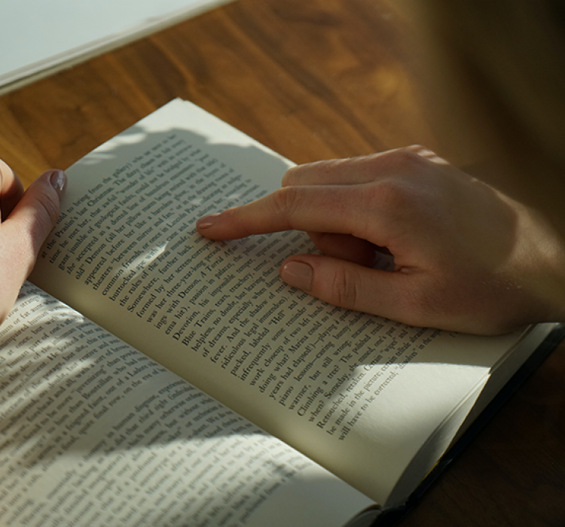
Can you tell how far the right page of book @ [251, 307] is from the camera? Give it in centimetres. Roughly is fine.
40 centimetres.
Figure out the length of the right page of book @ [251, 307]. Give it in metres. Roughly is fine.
0.20 metres.
